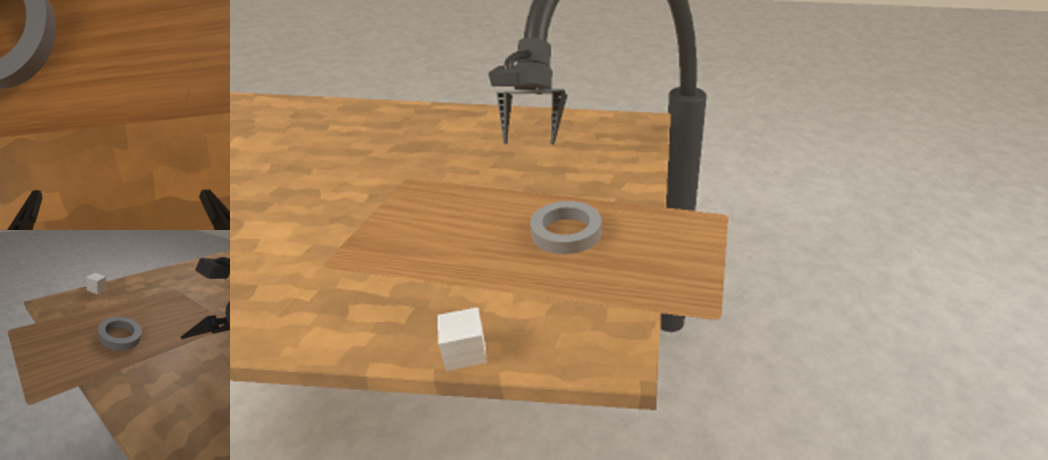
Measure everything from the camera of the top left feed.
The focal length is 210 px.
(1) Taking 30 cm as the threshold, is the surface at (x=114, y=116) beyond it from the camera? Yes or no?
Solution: No.
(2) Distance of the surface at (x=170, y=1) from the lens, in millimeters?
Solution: 203 mm.
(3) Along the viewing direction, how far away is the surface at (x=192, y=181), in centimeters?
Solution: 18.2 cm.
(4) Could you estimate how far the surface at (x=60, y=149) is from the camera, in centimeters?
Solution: 19.3 cm.
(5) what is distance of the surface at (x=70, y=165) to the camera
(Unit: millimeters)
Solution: 191 mm.
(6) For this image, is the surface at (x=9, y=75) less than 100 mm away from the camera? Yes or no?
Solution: No.
